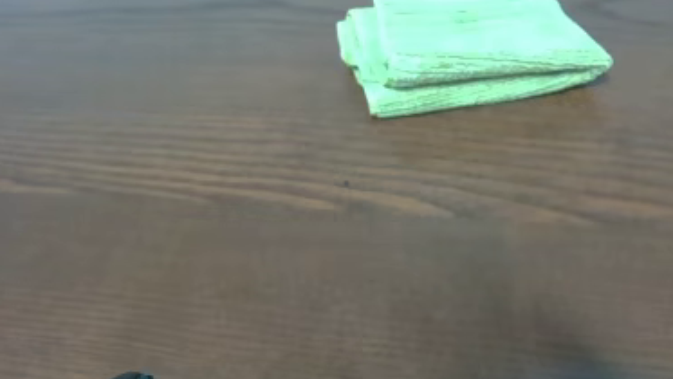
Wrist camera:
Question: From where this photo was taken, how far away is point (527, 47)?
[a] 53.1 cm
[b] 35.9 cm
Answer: [b] 35.9 cm

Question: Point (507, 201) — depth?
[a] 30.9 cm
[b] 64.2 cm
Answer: [a] 30.9 cm

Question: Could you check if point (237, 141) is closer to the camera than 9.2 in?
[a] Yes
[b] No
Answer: [b] No

